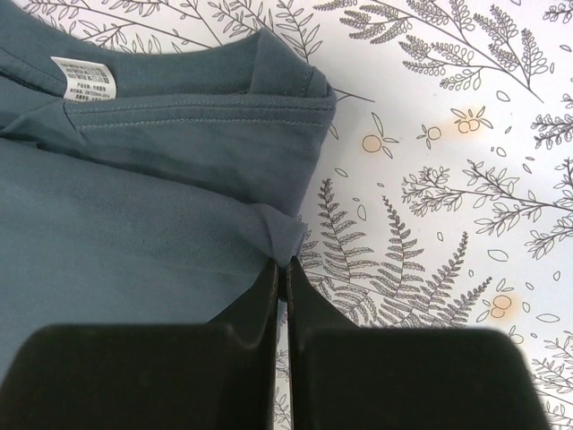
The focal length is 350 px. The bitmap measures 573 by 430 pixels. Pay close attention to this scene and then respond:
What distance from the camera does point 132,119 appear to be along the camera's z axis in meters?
0.15

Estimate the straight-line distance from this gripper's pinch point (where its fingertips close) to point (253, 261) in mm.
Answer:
13

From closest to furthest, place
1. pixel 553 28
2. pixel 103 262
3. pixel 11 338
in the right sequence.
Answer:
pixel 553 28 < pixel 103 262 < pixel 11 338

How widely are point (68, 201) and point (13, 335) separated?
12.1 centimetres

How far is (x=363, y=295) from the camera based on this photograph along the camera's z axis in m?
0.19

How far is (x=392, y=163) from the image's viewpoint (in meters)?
0.16

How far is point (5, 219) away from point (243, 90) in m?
0.12

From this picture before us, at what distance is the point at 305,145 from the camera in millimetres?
149

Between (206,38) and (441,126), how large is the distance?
0.11 metres

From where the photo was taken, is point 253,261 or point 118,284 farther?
point 118,284

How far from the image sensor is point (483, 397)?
3.0 cm

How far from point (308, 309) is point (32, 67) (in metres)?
0.17

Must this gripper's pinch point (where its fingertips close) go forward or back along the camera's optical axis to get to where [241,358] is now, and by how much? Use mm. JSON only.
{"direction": "back", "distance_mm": 106}

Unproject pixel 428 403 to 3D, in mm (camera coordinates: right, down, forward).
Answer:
(12, 16, 29)

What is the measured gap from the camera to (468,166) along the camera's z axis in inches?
6.27

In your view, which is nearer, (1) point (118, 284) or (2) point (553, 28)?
(2) point (553, 28)

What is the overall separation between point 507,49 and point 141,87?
15.9 centimetres

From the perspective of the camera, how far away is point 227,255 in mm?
145

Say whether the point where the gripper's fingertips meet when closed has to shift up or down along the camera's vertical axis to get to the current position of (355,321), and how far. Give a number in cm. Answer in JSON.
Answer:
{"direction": "down", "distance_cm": 3.7}

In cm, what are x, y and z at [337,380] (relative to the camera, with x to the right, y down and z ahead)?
(0.4, 1.4, 3.1)

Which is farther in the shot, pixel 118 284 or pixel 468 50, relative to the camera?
pixel 118 284

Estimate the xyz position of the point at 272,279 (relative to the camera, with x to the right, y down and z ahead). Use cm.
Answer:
(-0.5, 2.0, 11.6)

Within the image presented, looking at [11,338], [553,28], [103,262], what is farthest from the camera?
[11,338]

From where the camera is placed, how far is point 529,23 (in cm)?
13.9

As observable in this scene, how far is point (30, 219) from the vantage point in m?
0.15

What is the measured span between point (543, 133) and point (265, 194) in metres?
0.12

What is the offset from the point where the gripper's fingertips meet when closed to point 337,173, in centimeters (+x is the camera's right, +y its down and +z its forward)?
(2.6, -4.1, 1.9)
